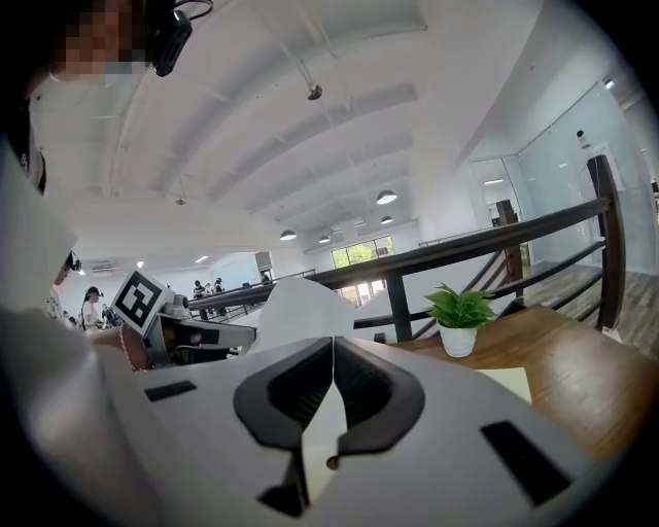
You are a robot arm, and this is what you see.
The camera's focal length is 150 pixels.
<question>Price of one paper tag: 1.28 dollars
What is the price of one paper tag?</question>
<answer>1.28 dollars</answer>
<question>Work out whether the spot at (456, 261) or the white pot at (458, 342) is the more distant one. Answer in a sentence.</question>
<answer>Between the spot at (456, 261) and the white pot at (458, 342), the greater distance from the camera belongs to the spot at (456, 261).</answer>
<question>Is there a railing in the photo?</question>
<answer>Yes, there is a dark railing running across the right side.</answer>
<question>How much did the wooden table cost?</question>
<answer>The photo doesn't show what the table cost, so I can't tell.</answer>
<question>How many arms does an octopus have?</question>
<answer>An octopus has eight arms.</answer>
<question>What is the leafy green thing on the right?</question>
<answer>A small potted plant.</answer>
